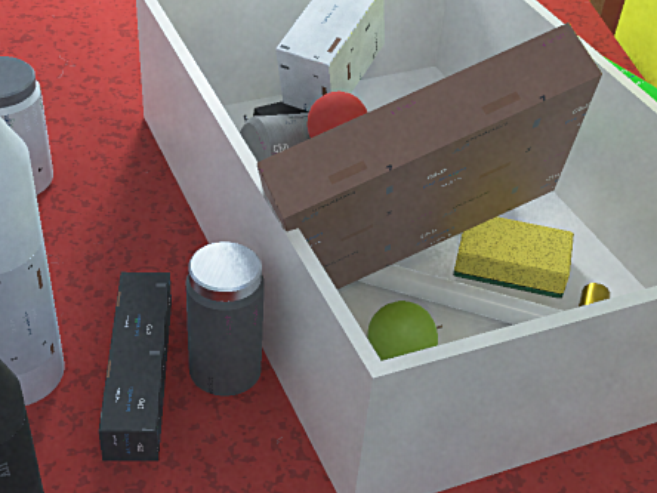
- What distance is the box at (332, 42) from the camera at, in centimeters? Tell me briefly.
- Estimated at 103.0 centimetres.
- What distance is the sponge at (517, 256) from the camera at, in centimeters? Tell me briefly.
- Estimated at 97.9 centimetres.
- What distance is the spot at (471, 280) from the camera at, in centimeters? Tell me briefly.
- Estimated at 99.7 centimetres.
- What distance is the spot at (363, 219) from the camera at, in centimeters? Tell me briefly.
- Estimated at 82.5 centimetres.
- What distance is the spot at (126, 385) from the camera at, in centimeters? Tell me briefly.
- Estimated at 81.1 centimetres.
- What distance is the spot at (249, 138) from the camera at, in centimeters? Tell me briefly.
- Estimated at 100.0 centimetres.
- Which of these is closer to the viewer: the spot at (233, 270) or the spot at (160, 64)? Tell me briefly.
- The closer one is the spot at (233, 270).
